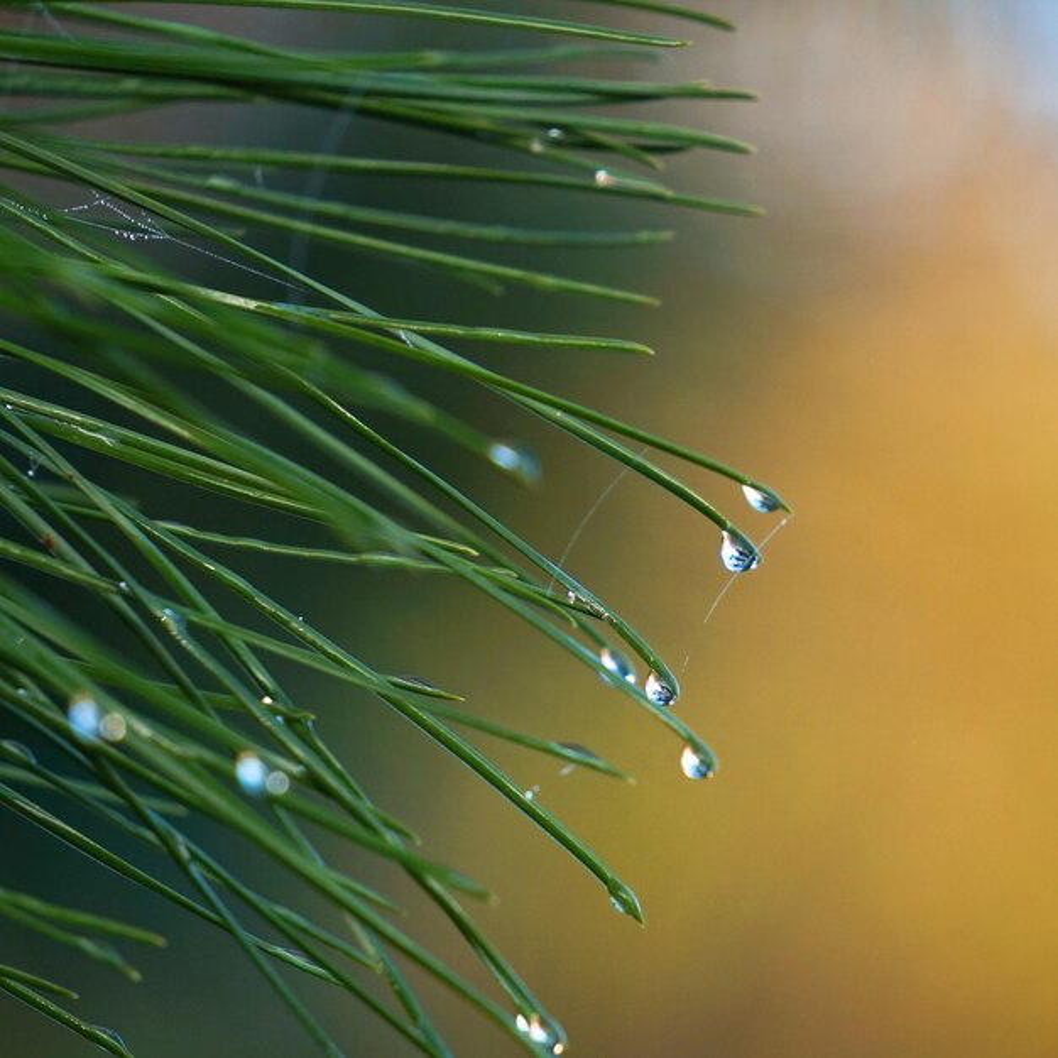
The object referred to as the thin web thread seen at (x=147, y=232) is roughly 2.1 cm long.
